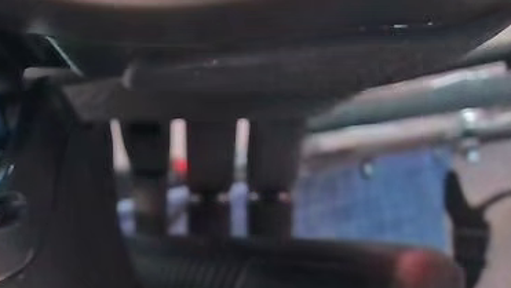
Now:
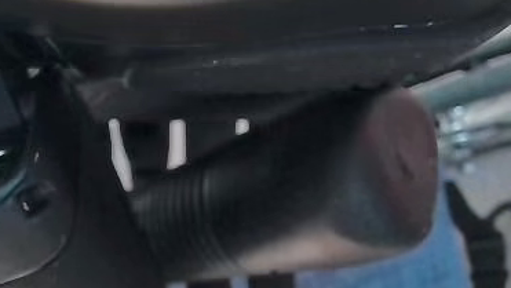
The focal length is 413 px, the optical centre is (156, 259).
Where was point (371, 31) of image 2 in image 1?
on the gripper
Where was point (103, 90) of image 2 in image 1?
on the gripper
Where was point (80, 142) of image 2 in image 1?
on the gripper
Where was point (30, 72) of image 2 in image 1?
on the gripper
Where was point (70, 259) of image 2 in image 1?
on the gripper
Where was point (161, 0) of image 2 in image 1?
on the gripper
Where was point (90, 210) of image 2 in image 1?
on the gripper
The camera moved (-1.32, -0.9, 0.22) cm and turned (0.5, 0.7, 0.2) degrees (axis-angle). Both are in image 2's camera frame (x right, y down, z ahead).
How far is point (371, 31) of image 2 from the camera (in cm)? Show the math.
Match in image 1: it moves with the camera, so can't triangulate
Depth ≈ 5.3 cm
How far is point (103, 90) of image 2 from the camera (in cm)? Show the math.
Match in image 1: it moves with the camera, so can't triangulate
Depth ≈ 6.6 cm
